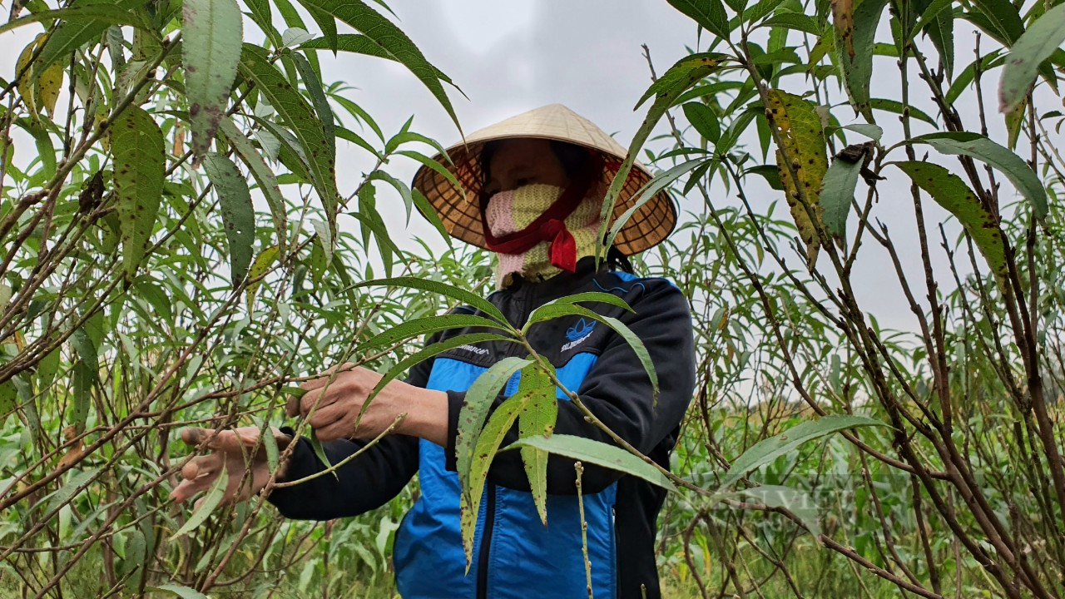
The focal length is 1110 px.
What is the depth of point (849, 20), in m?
0.841
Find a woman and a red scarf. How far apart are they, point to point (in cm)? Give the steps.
Woman: pixel (586, 360), depth ≈ 154.5 cm
Red scarf: pixel (550, 220), depth ≈ 165.1 cm
Difference across the image ≈ 20.8 cm
Depth difference = 165.1 − 154.5 = 10.6 cm
Total distance = √(difference across the image² + depth difference²) = √(20.8² + 10.6²) = 23.3 cm
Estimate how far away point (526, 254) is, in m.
1.683
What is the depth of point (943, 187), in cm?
84.7
